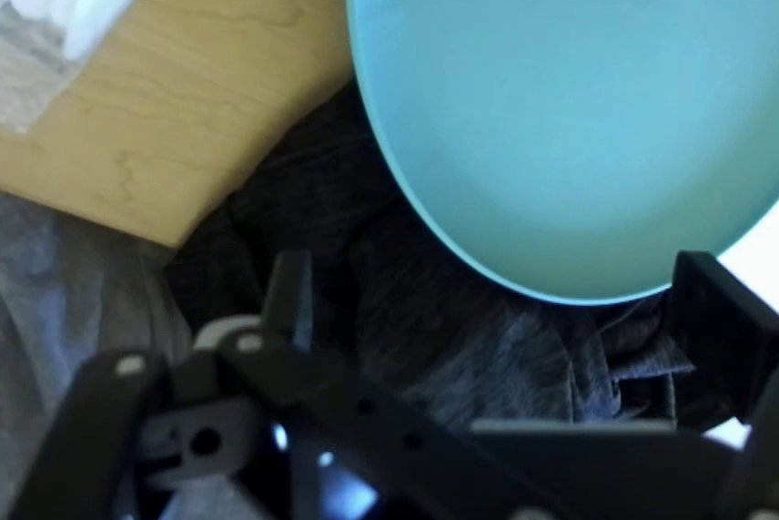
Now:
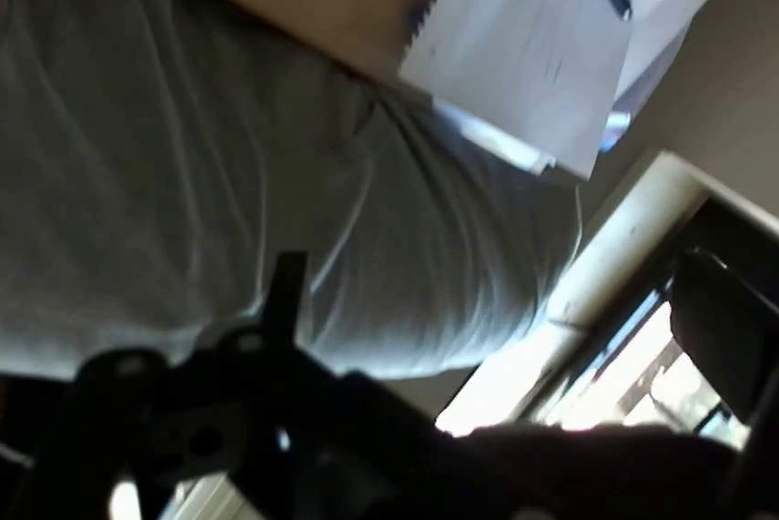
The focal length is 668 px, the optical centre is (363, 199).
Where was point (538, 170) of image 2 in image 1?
out of view
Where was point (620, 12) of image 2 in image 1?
out of view
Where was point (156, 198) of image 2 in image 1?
out of view
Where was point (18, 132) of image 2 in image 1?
out of view
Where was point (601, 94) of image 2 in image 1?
out of view
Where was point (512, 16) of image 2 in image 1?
hidden
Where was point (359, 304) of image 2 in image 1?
out of view
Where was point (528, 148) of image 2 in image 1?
hidden
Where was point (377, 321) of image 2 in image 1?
out of view
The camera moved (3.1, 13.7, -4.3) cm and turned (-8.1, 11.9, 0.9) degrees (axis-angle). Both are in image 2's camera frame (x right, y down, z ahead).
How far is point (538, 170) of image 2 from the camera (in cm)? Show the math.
Same point in image 1: out of view, so can't triangulate
Depth ≈ 54.2 cm
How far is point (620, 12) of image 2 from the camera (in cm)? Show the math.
Same point in image 1: out of view, so can't triangulate
Depth ≈ 51.7 cm
